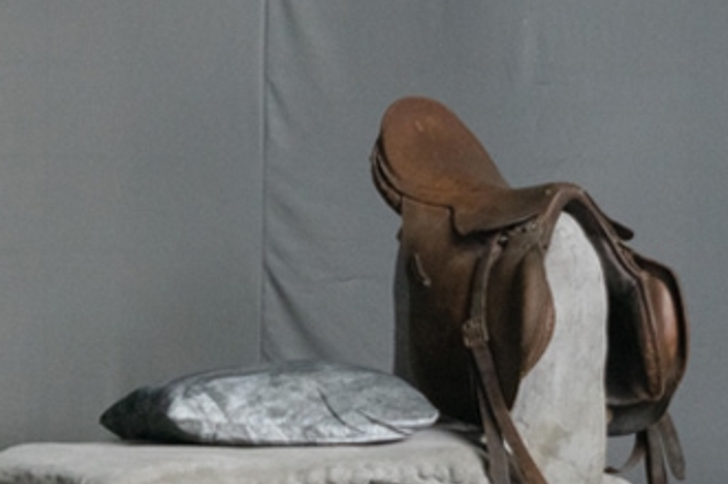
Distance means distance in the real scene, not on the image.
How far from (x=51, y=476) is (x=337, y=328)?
14.8 feet

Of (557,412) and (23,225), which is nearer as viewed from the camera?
(557,412)

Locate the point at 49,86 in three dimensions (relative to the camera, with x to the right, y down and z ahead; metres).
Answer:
(-0.80, -0.39, 10.85)

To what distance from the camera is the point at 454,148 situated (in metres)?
7.76

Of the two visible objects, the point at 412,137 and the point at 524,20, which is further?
the point at 524,20

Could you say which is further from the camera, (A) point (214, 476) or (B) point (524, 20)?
(B) point (524, 20)

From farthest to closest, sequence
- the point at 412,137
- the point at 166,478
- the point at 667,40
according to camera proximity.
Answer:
the point at 667,40 > the point at 412,137 > the point at 166,478

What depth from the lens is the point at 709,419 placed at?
10.5 m

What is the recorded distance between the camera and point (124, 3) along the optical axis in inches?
425

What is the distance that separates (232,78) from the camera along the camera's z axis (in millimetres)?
10695

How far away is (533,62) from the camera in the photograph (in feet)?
34.5

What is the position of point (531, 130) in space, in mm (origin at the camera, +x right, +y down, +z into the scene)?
(412, -274, 10515)

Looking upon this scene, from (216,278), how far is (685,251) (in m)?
1.18

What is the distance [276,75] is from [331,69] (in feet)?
0.47

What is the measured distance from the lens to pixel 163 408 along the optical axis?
21.8ft

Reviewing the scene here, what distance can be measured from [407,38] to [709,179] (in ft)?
2.71

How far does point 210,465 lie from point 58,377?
473 centimetres

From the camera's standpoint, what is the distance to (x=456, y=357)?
7.19 m

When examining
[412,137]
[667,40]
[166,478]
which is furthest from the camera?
[667,40]

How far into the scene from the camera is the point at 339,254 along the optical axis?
1066cm

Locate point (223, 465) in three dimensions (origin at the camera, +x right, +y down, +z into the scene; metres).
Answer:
(-0.21, 0.33, 6.23)

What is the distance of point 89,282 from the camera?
10849 mm

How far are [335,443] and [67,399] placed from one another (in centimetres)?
428
